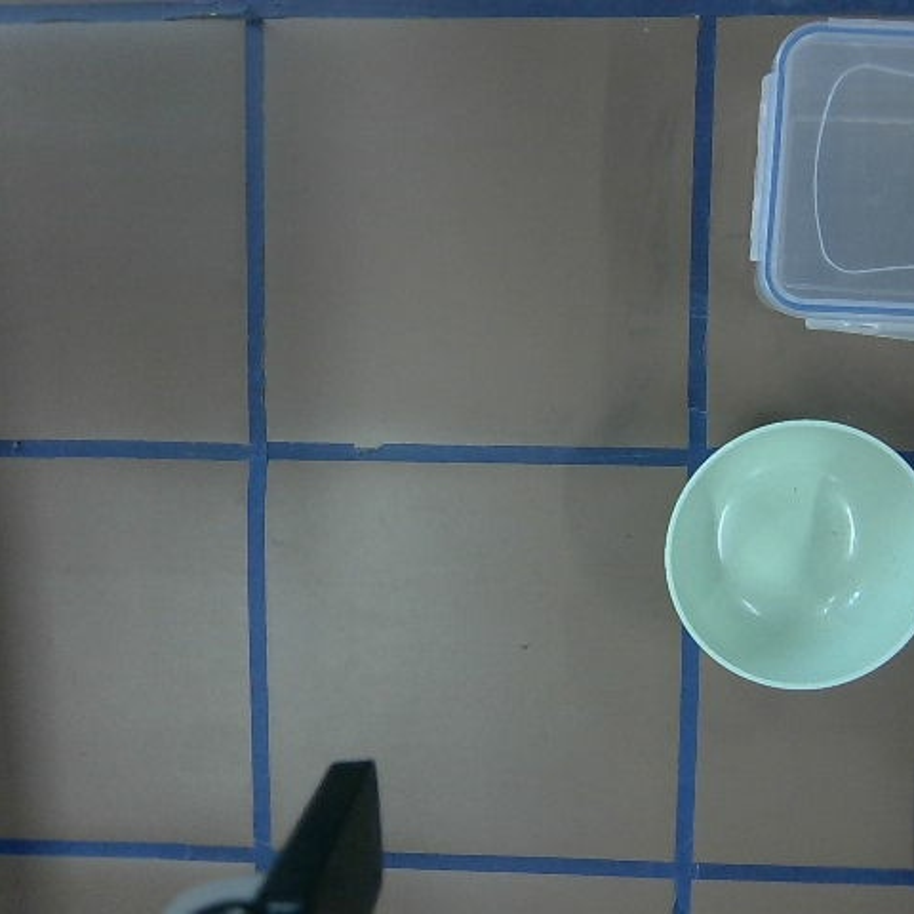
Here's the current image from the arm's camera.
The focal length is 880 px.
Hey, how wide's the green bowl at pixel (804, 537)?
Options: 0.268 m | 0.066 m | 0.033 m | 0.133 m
0.133 m
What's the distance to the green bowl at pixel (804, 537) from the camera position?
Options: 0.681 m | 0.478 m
0.478 m
